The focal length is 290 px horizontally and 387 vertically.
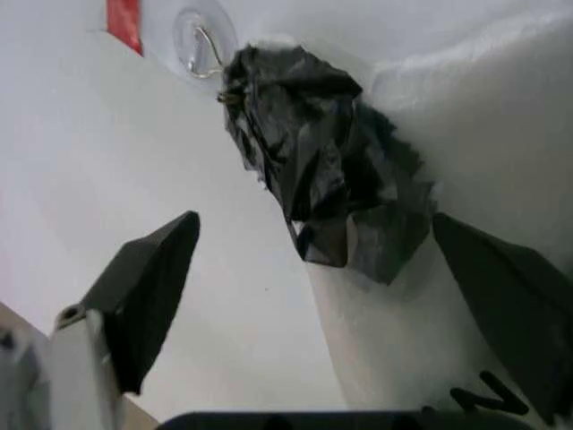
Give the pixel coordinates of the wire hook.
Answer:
(203, 50)

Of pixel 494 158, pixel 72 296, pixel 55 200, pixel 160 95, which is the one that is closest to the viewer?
pixel 494 158

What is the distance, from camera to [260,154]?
14.8cm

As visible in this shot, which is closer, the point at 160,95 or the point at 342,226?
the point at 342,226

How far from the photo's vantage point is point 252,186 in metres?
0.19

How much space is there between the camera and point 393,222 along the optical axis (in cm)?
12.2

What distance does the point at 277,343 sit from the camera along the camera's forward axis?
28.6 cm

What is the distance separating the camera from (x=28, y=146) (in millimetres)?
280

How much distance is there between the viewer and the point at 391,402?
182 mm

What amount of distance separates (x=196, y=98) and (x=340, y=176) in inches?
4.02

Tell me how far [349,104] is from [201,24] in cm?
8.4

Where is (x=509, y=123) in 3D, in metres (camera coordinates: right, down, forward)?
(0.077, -0.024, 0.097)

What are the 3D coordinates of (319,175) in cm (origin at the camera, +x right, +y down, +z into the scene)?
(1.5, -1.3, 12.3)

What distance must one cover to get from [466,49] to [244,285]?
203mm

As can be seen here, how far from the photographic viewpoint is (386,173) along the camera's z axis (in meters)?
0.12

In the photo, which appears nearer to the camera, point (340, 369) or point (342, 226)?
point (342, 226)

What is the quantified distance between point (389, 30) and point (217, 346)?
313 mm

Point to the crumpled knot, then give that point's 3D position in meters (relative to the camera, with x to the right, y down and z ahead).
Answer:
[327, 193], at (0.018, -0.007, 0.121)

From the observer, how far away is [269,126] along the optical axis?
0.14 metres
